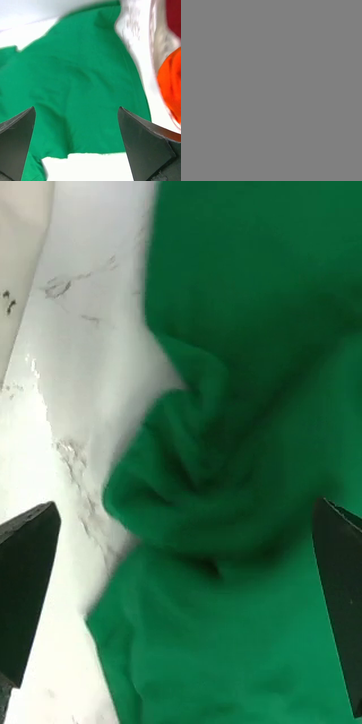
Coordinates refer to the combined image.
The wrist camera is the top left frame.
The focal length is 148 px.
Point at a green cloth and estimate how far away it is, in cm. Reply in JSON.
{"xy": [71, 83], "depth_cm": 42.9}
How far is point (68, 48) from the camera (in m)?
0.432
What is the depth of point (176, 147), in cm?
6.1
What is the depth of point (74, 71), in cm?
42.5
